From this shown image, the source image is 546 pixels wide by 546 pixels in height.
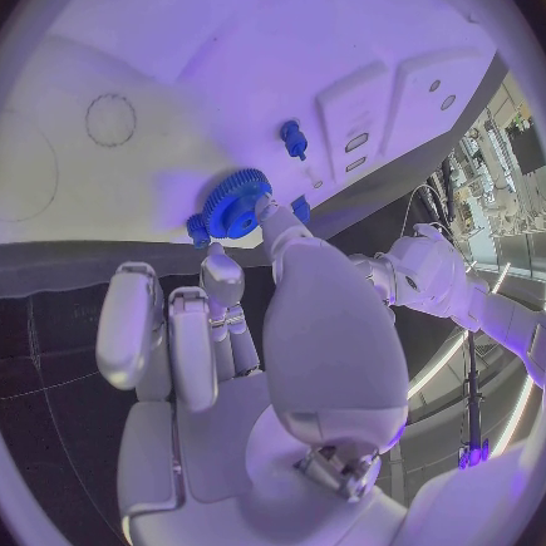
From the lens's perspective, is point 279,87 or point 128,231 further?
point 128,231

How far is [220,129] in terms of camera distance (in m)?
0.076

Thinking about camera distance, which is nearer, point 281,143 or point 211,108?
point 211,108

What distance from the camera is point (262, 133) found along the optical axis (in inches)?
3.60

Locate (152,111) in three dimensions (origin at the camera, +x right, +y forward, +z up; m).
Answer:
(-0.050, 0.047, 0.055)

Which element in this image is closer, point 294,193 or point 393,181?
point 294,193

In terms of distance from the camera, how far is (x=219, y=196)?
113 millimetres

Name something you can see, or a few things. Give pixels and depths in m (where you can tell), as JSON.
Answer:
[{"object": "gear", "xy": [234, 202], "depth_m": 0.120}, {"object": "board", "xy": [158, 49]}]

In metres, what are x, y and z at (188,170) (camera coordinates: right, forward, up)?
(-0.051, 0.088, 0.051)

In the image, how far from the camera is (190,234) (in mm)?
136

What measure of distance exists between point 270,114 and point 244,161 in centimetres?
3.4

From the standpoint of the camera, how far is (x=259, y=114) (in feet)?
0.255

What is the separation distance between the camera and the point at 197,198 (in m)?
0.117

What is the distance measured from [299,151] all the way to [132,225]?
5.05 inches

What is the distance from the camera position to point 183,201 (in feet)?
0.364

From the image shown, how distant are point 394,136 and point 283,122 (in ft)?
0.429

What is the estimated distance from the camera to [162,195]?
93 millimetres
